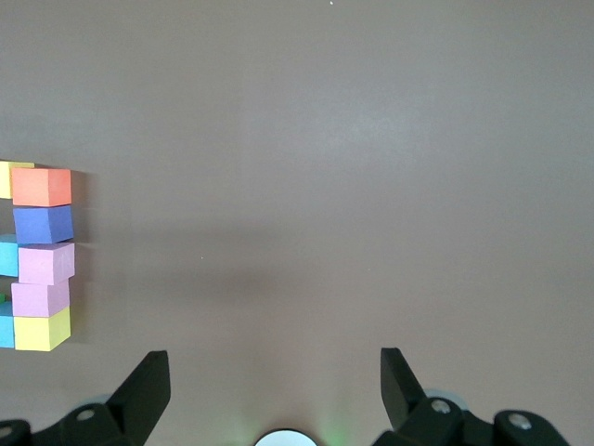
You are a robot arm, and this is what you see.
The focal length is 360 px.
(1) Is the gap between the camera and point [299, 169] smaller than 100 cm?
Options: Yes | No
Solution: Yes
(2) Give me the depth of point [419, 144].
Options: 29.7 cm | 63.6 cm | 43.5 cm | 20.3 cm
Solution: 63.6 cm
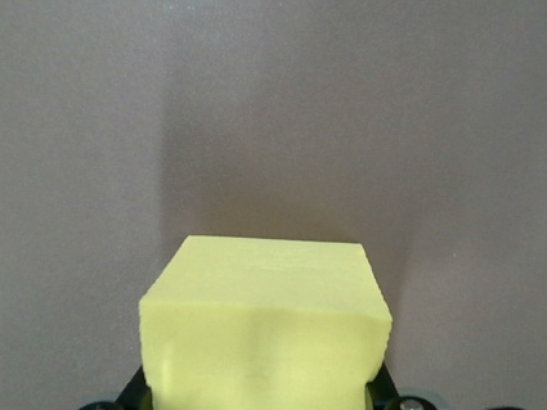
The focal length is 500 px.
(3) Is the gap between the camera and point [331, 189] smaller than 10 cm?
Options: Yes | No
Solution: No
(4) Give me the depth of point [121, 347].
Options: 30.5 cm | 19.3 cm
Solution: 19.3 cm
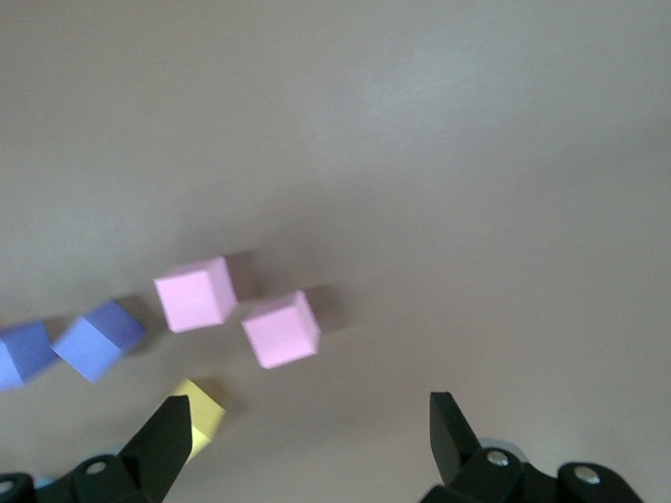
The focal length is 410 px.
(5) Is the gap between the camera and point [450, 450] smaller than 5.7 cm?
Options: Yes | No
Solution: No
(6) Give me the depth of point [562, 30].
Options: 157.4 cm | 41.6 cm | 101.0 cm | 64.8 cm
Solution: 41.6 cm
